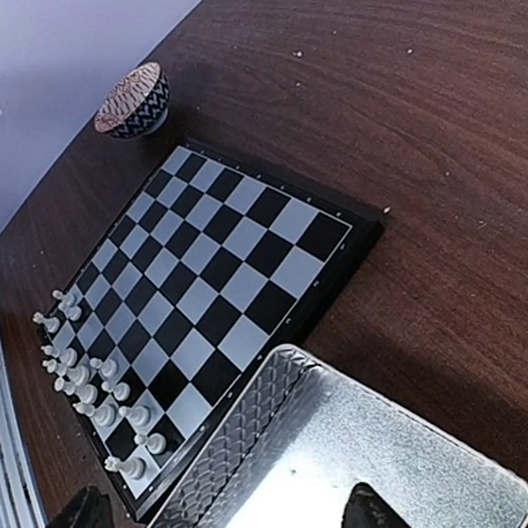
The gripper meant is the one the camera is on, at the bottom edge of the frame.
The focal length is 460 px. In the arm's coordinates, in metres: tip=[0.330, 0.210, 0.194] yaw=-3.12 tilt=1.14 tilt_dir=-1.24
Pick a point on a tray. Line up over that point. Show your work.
Tray: pixel (253, 513)
Spot straight below the gripper: (405, 518)
Offset right in the image: about -0.098 m
Offset up in the image: about 0.015 m
Image right, in the arm's axes = (cos(yaw), sin(yaw)) = (cos(-3.12), sin(-3.12)) = (-1.000, -0.022)
Image up, in the arm's axes = (-sin(yaw), cos(yaw)) = (0.022, -1.000)
Move = offset right * image right + offset up * image up = -0.098 * (-1.000, -0.022) + 0.015 * (0.022, -1.000) = (0.098, -0.013) m
Goal = tip + move = (0.330, 0.210) + (0.098, -0.013) = (0.428, 0.197) m
Length of the move = sqrt(0.098^2 + (-0.013)^2) = 0.099 m
Lined up already (within 0.02 m)? 0.099 >= 0.02, so no
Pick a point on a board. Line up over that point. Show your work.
Board: pixel (219, 265)
Spot straight below the gripper: (405, 518)
Offset right in the image: about -0.109 m
Offset up in the image: about 0.206 m
Image right, in the arm's axes = (cos(yaw), sin(yaw)) = (cos(-3.12), sin(-3.12)) = (-1.000, -0.022)
Image up, in the arm's axes = (-sin(yaw), cos(yaw)) = (0.022, -1.000)
Move = offset right * image right + offset up * image up = -0.109 * (-1.000, -0.022) + 0.206 * (0.022, -1.000) = (0.114, -0.204) m
Goal = tip + move = (0.330, 0.210) + (0.114, -0.204) = (0.444, 0.006) m
Length of the move = sqrt(0.114^2 + (-0.204)^2) = 0.234 m
Lined up already (within 0.02 m)? 0.234 >= 0.02, so no
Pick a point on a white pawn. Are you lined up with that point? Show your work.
White pawn: pixel (138, 413)
Spot straight below the gripper: (405, 518)
Offset right in the image: about -0.188 m
Offset up in the image: about 0.097 m
Image right, in the arm's axes = (cos(yaw), sin(yaw)) = (cos(-3.12), sin(-3.12)) = (-1.000, -0.022)
Image up, in the arm's axes = (-sin(yaw), cos(yaw)) = (0.022, -1.000)
Move = offset right * image right + offset up * image up = -0.188 * (-1.000, -0.022) + 0.097 * (0.022, -1.000) = (0.190, -0.093) m
Goal = tip + move = (0.330, 0.210) + (0.190, -0.093) = (0.520, 0.117) m
Length of the move = sqrt(0.190^2 + (-0.093)^2) = 0.212 m
Lined up (within 0.02 m)? 0.212 >= 0.02, so no
